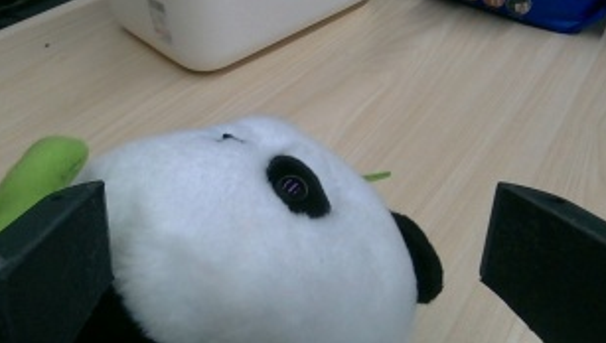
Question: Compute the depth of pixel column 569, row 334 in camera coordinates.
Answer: The range from the camera to pixel column 569, row 334 is 3.2in.

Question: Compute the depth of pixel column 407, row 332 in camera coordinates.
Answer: The range from the camera to pixel column 407, row 332 is 5.3in.

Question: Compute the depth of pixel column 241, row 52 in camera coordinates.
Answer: The range from the camera to pixel column 241, row 52 is 14.0in.

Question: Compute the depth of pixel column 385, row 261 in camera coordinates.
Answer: The range from the camera to pixel column 385, row 261 is 5.2in.

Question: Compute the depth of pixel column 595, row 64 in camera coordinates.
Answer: The range from the camera to pixel column 595, row 64 is 14.8in.

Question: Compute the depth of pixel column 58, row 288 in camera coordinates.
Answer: The range from the camera to pixel column 58, row 288 is 2.7in.

